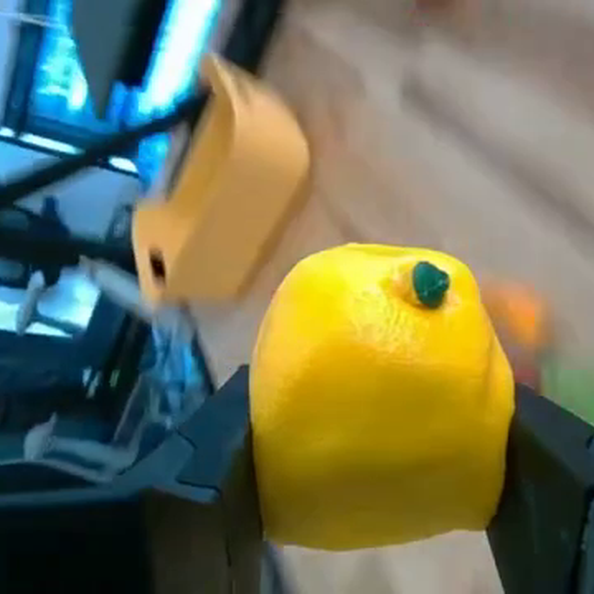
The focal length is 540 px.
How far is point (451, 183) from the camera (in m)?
0.319
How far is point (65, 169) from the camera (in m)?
0.526
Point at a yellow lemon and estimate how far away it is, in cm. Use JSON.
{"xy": [377, 396], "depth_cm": 7.8}
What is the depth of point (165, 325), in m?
0.600
